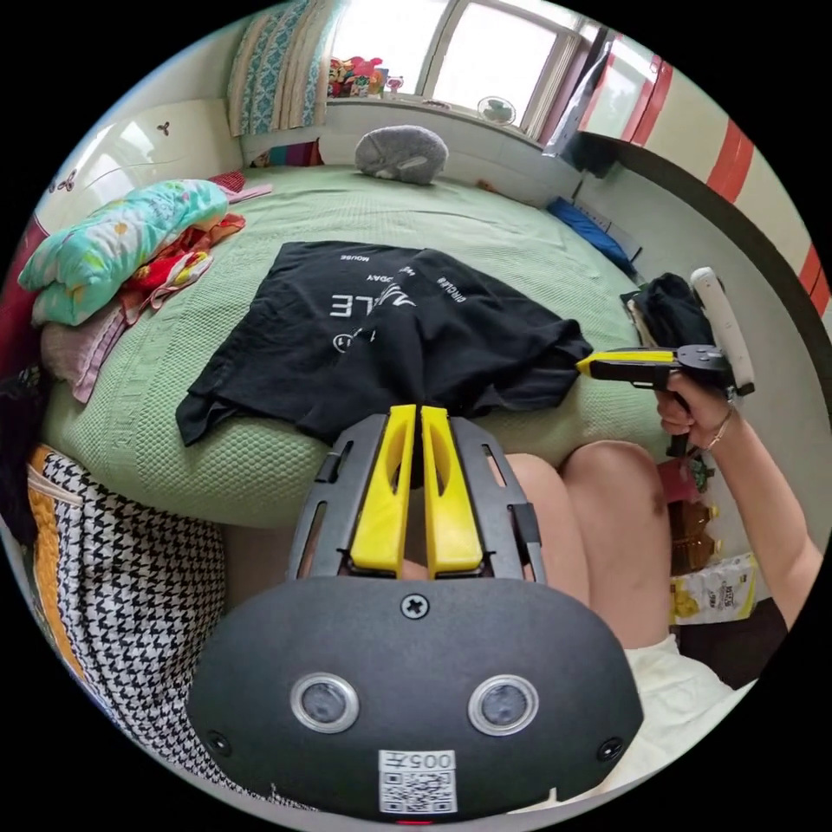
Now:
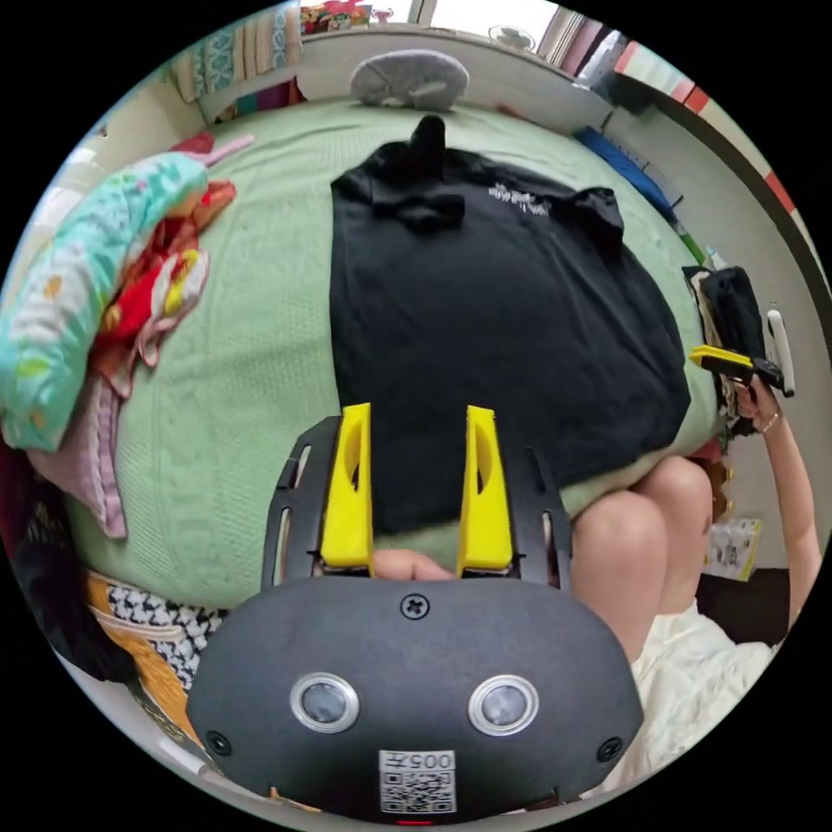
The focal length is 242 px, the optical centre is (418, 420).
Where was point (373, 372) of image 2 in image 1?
[270, 315]
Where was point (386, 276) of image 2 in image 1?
[303, 273]
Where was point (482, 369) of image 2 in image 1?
[346, 324]
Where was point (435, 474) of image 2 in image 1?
[285, 380]
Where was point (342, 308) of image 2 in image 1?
[270, 286]
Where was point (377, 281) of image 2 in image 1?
[296, 275]
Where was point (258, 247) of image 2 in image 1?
[243, 258]
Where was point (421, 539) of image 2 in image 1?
[262, 432]
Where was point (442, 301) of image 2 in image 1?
[332, 286]
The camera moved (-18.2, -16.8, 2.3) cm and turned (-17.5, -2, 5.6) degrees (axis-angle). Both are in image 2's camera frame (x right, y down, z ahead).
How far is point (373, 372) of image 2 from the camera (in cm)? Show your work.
Match in image 1: (270, 315)
Lens distortion: too large to triangulate
Depth ~ 22.3 cm
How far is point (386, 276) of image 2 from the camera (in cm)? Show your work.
Match in image 1: (303, 273)
Lens distortion: too large to triangulate
Depth ~ 24.4 cm
